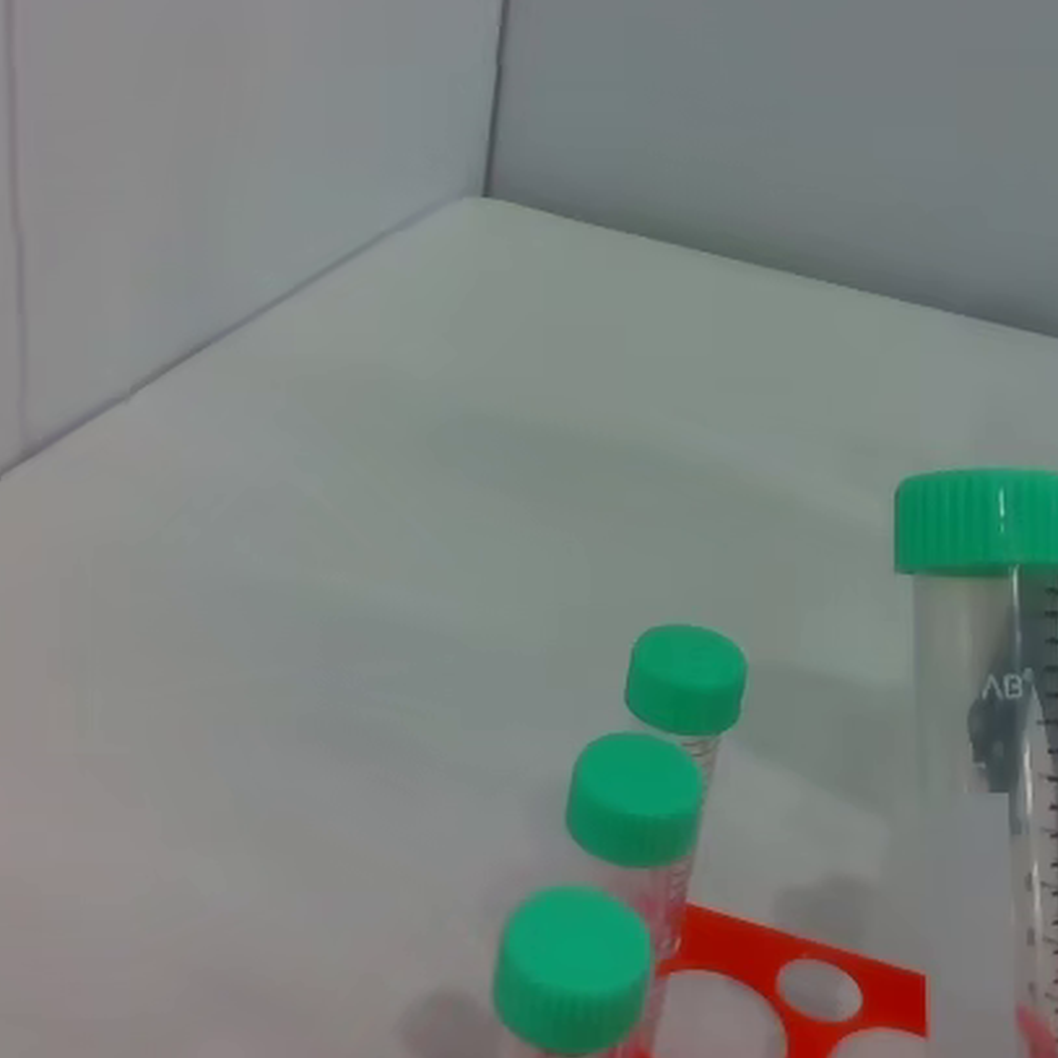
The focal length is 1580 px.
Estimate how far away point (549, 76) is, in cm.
81.7
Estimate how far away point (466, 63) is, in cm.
78.1
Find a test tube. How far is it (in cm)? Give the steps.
Position in the image: (573, 963)
Edges: (495, 998), (635, 1025)
Span in the image = sqrt((635 - 495)^2 + (1025 - 998)^2) = 143 px
Real span ≈ 1.9 cm
Distance = focal length * real span / span in the image = 1580 * 1.9 / 143 = 21.0 cm
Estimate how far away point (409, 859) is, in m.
0.394
